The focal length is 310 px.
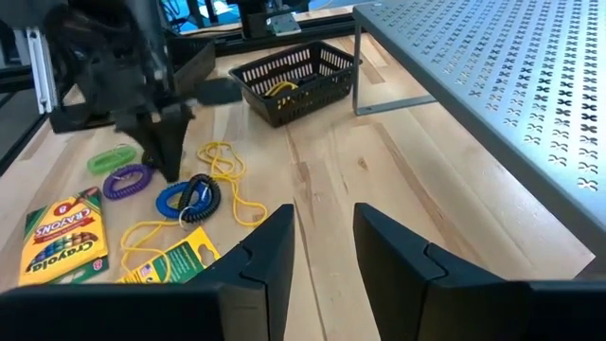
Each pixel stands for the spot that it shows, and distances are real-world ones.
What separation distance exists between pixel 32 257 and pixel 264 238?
0.32m

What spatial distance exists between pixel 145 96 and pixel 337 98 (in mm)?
254

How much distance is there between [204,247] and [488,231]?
0.25 metres

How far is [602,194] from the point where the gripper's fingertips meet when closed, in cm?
11.5

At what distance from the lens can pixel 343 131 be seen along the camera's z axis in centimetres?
39.4

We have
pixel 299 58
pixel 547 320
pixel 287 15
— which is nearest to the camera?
pixel 547 320

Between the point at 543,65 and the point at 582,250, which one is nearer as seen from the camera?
the point at 543,65

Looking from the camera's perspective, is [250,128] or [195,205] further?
[250,128]

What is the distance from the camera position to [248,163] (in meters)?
0.37

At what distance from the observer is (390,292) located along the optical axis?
7.6cm

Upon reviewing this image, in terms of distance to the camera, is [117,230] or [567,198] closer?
[567,198]

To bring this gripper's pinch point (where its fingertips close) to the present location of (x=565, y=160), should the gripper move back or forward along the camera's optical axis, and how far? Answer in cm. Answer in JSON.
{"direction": "forward", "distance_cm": 3.3}

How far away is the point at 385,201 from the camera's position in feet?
1.00

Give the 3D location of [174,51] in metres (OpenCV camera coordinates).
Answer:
(-0.233, -0.216, 0.565)

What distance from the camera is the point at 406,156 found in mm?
349

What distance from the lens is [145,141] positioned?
0.31 meters

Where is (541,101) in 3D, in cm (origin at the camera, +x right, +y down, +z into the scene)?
(13.9, -3.9, 17.6)

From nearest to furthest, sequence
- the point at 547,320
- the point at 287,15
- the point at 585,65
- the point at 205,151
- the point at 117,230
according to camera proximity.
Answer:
the point at 547,320
the point at 585,65
the point at 117,230
the point at 205,151
the point at 287,15

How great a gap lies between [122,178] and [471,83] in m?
0.37

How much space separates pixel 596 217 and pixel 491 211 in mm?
177

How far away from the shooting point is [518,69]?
0.672 ft

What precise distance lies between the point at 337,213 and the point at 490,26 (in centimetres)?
21.1

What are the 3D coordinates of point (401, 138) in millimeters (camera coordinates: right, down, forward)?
(120, -36, 372)

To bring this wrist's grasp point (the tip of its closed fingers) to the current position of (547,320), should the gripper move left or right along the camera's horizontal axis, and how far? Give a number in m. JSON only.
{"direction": "right", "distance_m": 0.018}

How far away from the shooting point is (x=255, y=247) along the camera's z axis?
0.07m

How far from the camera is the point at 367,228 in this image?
0.09 metres

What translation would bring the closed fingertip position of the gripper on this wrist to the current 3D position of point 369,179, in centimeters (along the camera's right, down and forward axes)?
(6.2, -0.7, 21.9)
